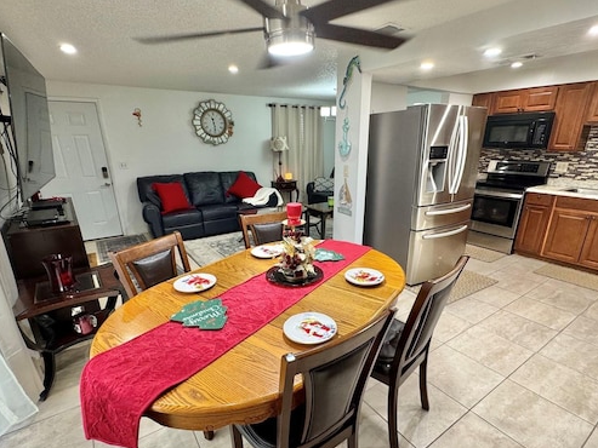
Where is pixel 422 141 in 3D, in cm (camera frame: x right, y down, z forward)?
(112, -73, 279)

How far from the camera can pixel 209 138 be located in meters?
5.54

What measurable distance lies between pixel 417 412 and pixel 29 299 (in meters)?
2.37

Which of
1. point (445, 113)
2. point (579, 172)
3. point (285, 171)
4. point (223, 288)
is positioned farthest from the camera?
point (285, 171)

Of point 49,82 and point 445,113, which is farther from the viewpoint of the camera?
point 49,82

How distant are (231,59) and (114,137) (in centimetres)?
255

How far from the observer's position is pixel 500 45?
2.38 metres

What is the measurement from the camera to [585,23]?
193cm

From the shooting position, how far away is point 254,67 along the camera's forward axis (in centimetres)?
370

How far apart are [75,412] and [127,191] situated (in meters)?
3.97

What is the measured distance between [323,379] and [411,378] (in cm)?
134

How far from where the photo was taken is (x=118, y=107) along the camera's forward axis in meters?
4.76

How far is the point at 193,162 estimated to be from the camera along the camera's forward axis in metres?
5.49

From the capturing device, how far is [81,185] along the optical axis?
4.71 m

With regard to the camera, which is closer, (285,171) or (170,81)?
(170,81)

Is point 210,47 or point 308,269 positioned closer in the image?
point 308,269

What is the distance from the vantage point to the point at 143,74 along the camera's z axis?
13.1ft

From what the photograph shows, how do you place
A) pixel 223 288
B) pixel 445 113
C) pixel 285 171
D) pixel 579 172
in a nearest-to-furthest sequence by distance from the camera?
pixel 223 288
pixel 445 113
pixel 579 172
pixel 285 171

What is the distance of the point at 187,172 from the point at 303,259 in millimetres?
4476

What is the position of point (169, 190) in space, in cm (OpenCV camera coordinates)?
(-199, -48, 477)

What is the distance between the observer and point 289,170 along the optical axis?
21.5ft

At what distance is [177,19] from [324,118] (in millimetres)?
4885

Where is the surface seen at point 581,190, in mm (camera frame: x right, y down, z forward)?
(3359, -376, 3590)
